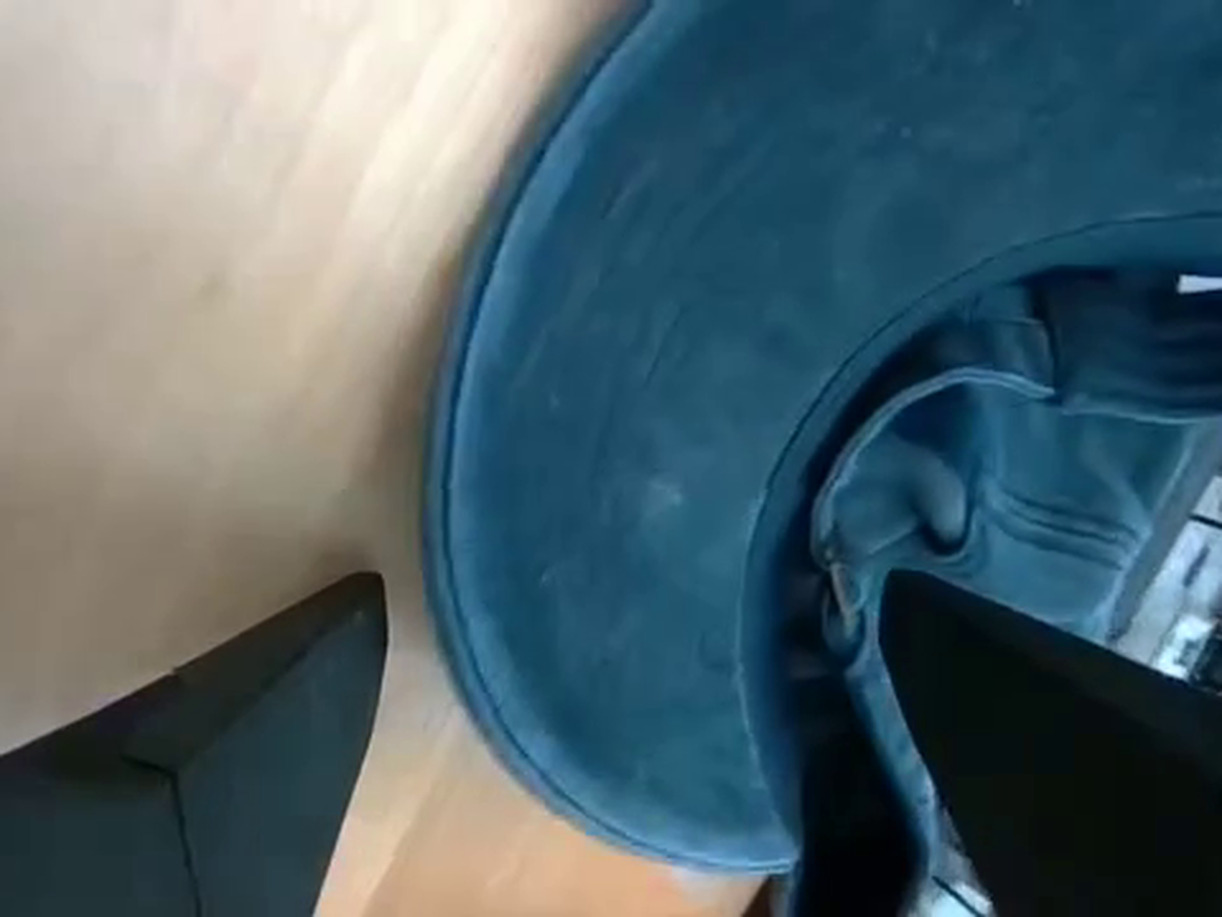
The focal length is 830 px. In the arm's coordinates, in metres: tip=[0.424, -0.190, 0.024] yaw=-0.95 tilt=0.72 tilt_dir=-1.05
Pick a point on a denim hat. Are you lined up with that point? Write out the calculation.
Denim hat: at (836, 360)
Where the gripper would land if lowered vertically: (570, 569)
Error right in the image ≈ 0.055 m
Error up in the image ≈ 0.021 m
Image right, in the arm's axes = (cos(yaw), sin(yaw)) = (cos(-0.95), sin(-0.95)) = (0.582, -0.813)
Image up, in the arm's axes = (-sin(yaw), cos(yaw)) = (0.813, 0.582)
Move = error right × image right + error up × image up = 0.055 × (0.582, -0.813) + 0.021 × (0.813, 0.582) = (0.049, -0.032) m
New position = tip + move = (0.424, -0.190) + (0.049, -0.032) = (0.473, -0.222) m
Length of the move = √(0.049² + (-0.032)²) = 0.059 m
Lined up (within 0.02 m)? 0.059 ≥ 0.02, so no
